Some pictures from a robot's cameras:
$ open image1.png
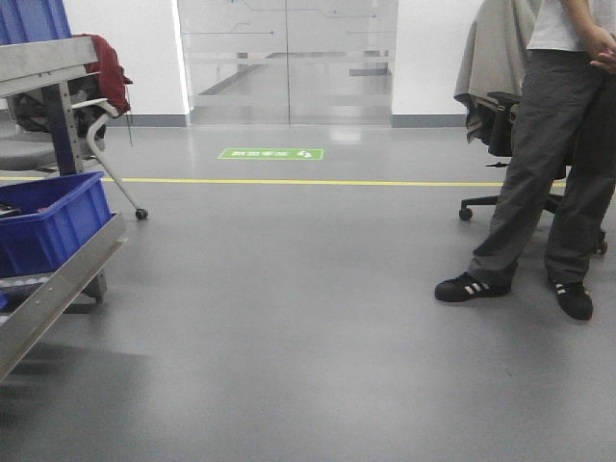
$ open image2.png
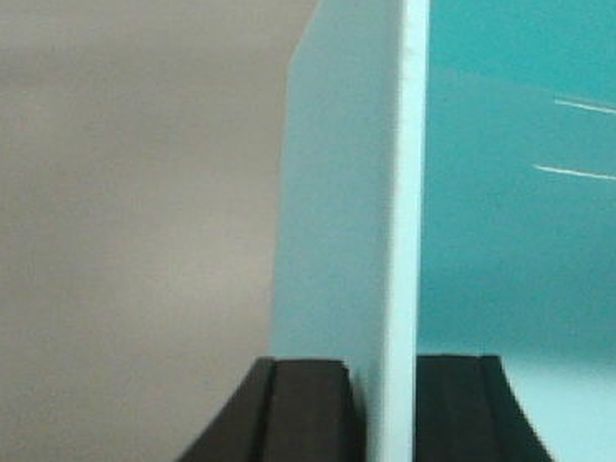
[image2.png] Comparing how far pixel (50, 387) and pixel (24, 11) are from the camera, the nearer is pixel (50, 387).
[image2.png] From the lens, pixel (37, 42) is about 187 cm away.
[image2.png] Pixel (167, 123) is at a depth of 180 cm.
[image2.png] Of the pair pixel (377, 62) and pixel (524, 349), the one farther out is pixel (524, 349).
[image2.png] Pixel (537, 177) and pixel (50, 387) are 128 cm apart.
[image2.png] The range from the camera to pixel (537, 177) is 25 cm.
